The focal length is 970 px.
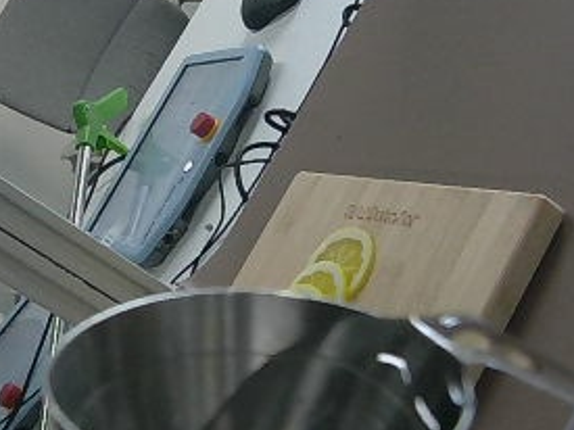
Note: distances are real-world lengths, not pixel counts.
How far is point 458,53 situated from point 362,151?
9.2 centimetres

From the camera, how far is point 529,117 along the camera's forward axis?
575 mm

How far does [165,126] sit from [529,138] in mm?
738

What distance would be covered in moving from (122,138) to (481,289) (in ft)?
3.081

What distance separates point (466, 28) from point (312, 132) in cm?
14.7

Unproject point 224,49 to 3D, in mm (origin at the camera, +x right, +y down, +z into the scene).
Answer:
(-85, -226, 1312)

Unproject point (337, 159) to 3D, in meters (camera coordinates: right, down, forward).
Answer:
(0.036, -0.040, 0.711)

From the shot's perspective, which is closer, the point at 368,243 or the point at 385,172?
the point at 368,243

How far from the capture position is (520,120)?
580mm

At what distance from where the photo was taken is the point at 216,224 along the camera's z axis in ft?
3.411

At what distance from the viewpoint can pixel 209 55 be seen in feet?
4.057

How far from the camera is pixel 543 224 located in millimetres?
504

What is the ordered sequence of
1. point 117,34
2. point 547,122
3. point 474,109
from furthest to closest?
point 117,34
point 474,109
point 547,122

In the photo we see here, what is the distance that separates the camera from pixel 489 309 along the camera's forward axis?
49.3cm

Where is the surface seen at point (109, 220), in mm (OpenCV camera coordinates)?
(-222, 7, 1205)

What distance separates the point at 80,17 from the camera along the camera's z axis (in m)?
2.238

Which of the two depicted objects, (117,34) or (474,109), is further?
(117,34)

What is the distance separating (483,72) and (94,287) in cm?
30.3

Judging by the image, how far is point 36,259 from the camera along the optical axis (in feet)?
2.192

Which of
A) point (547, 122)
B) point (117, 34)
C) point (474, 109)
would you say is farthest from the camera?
point (117, 34)

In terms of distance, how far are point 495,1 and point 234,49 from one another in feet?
1.842

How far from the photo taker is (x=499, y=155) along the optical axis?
575 mm
